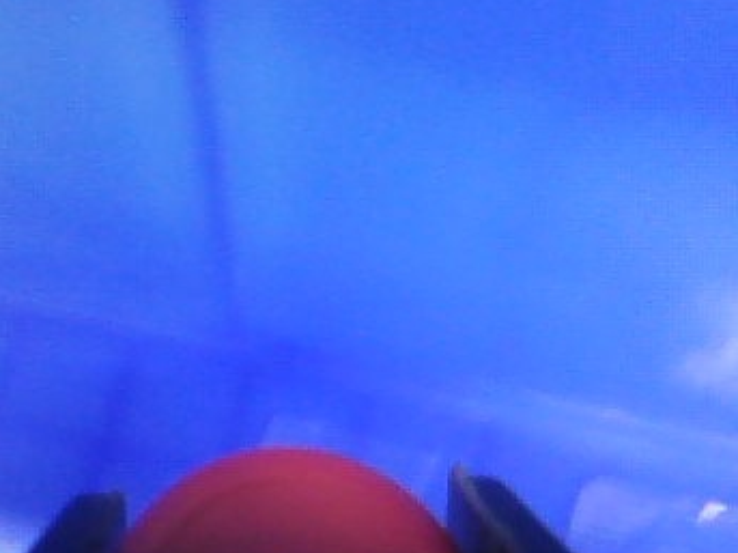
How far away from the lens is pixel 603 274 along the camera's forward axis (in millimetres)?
137

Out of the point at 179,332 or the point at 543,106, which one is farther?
the point at 179,332

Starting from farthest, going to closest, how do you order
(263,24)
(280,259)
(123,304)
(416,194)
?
(123,304)
(280,259)
(416,194)
(263,24)

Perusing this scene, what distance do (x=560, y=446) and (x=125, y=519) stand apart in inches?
3.90

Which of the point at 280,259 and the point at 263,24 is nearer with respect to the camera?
the point at 263,24

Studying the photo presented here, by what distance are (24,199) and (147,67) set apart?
45 millimetres

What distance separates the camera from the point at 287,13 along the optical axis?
0.345 ft

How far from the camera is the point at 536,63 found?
0.104 m

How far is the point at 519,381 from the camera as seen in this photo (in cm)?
17.2

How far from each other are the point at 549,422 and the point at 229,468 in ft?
0.299

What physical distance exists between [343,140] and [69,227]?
0.185 ft

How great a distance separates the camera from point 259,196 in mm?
138

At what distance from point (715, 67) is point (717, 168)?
0.053ft

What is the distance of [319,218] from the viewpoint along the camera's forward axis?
0.140 meters

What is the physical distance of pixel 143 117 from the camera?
127mm

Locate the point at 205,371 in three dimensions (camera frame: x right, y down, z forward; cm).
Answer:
(-3.0, 1.7, 19.1)

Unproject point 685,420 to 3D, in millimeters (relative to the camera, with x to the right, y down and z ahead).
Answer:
(50, 23, 173)

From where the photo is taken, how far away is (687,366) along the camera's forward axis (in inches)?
6.14

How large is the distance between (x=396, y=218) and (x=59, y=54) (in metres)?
0.046

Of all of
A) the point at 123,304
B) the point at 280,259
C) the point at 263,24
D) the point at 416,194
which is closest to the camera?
the point at 263,24

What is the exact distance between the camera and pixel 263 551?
0.101 meters

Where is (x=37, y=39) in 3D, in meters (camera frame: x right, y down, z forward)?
(-0.038, -0.027, 0.118)

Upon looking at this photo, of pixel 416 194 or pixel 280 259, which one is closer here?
pixel 416 194
